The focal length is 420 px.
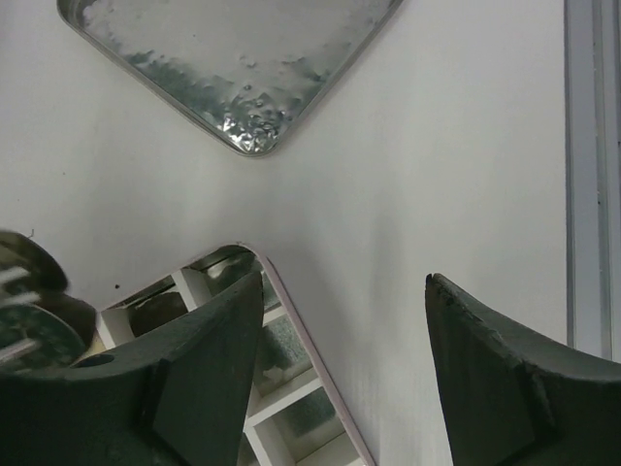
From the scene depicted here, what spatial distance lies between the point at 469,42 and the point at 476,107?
0.052m

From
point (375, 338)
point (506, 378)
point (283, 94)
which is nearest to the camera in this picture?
point (506, 378)

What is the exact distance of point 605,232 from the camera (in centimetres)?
29.9

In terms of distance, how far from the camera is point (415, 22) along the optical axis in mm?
306

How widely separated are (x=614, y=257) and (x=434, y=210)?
14.8cm

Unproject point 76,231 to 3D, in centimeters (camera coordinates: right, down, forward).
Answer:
(-15.1, -0.1, 28.6)

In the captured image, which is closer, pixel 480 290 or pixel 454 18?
pixel 480 290

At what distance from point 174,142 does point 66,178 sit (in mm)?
73

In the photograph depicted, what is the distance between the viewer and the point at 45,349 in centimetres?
15.1

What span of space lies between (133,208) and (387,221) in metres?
0.170

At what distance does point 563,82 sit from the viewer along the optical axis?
300mm

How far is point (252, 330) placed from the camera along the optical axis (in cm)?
13.3

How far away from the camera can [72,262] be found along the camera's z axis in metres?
0.282

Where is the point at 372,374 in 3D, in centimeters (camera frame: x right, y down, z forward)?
(4.1, 9.2, 27.1)

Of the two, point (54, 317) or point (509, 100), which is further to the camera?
point (509, 100)

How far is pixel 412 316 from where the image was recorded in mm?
276

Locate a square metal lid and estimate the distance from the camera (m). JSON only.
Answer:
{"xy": [229, 58], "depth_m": 0.300}

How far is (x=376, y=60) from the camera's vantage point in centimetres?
30.2
